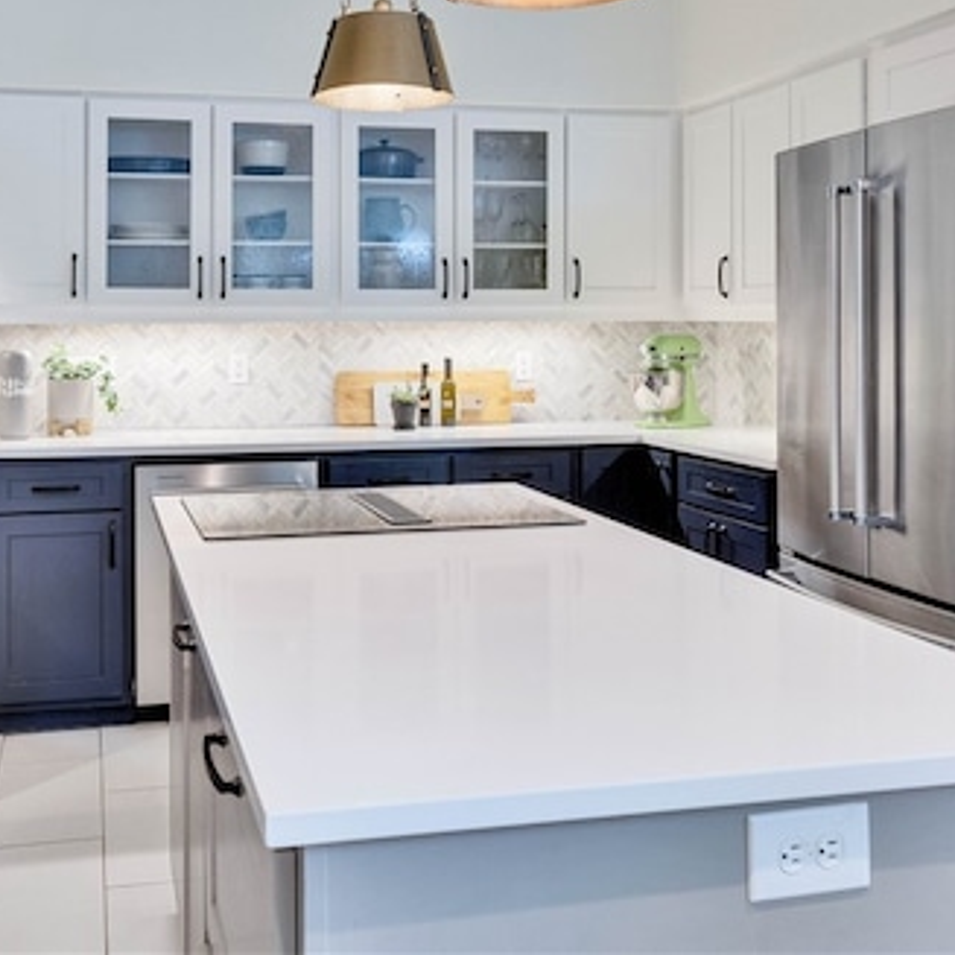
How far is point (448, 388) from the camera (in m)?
4.684
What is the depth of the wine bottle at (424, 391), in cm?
467.2
